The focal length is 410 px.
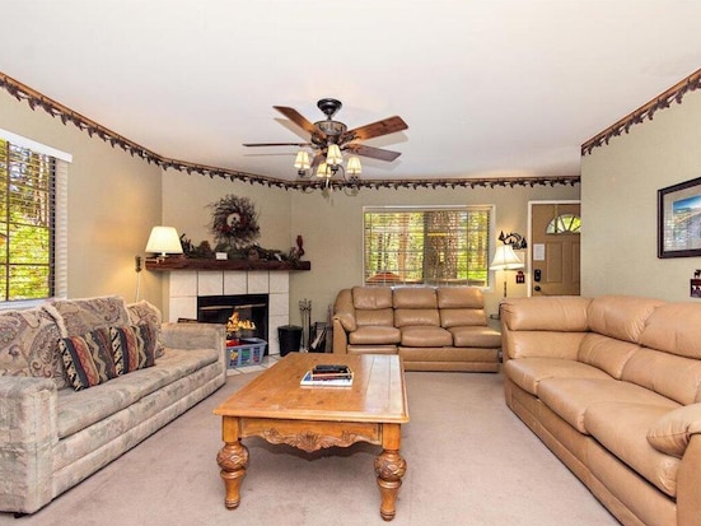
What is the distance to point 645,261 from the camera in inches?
125

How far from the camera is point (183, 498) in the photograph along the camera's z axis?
6.60 feet

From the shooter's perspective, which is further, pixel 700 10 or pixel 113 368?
pixel 113 368

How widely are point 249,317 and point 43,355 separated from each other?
3010mm

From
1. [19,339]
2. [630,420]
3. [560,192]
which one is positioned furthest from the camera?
[560,192]

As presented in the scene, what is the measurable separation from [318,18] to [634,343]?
109 inches

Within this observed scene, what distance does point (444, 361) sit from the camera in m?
4.51

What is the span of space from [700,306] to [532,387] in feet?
3.45

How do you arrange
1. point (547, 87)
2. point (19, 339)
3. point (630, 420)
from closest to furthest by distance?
point (630, 420) < point (19, 339) < point (547, 87)

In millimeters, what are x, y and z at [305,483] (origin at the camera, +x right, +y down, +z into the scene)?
(-238, 1176, 2162)

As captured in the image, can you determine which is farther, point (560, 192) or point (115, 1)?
point (560, 192)

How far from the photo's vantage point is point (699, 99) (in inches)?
104

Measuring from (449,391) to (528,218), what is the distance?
2959mm

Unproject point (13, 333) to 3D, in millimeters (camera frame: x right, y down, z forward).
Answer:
(-1947, 405, 2337)

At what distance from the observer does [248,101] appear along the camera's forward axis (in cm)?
302

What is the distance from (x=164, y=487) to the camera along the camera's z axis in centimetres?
212

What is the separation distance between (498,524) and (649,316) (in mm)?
1700

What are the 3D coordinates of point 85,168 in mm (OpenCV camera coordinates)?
(-2271, -807, 3479)

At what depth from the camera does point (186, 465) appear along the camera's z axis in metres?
2.35

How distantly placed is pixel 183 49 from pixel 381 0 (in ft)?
3.82

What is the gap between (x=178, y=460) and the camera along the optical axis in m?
2.41

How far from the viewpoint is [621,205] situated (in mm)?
3492

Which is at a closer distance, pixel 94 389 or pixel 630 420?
pixel 630 420
